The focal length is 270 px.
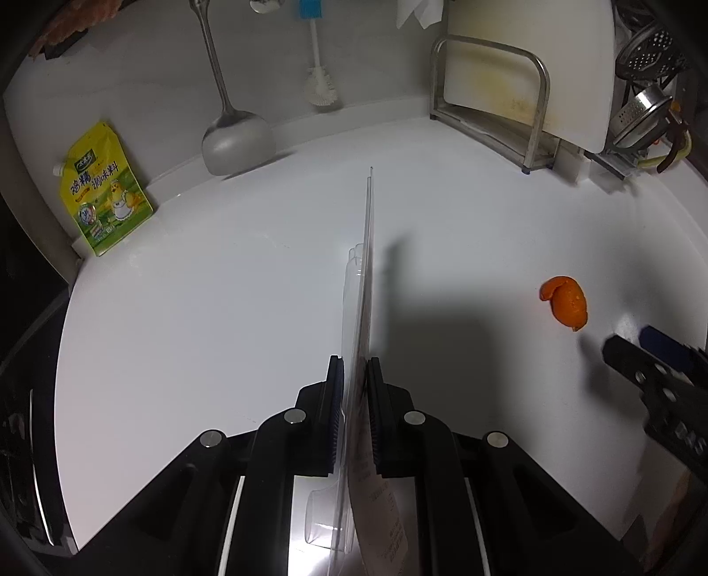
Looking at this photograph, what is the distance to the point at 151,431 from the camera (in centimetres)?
13.9

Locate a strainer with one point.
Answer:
[641, 110]

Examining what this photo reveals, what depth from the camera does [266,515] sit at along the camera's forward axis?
0.139 ft

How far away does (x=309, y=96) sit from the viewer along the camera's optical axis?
30.4cm

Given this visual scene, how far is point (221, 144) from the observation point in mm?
254

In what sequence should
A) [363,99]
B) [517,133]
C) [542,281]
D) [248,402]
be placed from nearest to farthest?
1. [248,402]
2. [542,281]
3. [517,133]
4. [363,99]

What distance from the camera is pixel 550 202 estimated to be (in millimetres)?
243

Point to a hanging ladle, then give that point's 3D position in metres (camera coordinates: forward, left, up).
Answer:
(234,137), at (0.254, 0.139, 0.185)

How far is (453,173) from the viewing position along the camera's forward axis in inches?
10.96

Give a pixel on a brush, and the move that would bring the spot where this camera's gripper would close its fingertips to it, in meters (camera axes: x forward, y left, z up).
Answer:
(320, 89), offset (0.165, 0.046, 0.323)

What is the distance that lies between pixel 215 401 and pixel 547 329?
0.779ft

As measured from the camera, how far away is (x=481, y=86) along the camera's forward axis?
26.8 centimetres

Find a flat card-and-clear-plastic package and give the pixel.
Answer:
(364, 288)

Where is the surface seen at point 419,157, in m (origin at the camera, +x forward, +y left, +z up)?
(0.303, -0.082, 0.175)

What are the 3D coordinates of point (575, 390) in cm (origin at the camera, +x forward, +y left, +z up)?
(13.1, -15.3, -6.5)

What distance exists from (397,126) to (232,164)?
26.1cm

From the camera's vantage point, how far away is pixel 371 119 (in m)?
0.37

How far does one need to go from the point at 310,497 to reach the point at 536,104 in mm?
425

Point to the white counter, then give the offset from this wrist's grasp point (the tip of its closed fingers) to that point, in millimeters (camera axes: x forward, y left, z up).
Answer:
[221,310], offset (64, 104, 24)

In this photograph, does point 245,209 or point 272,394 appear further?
point 245,209

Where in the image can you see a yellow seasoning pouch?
(103, 195)

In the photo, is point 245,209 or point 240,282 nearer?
point 240,282

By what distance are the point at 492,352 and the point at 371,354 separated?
0.260ft
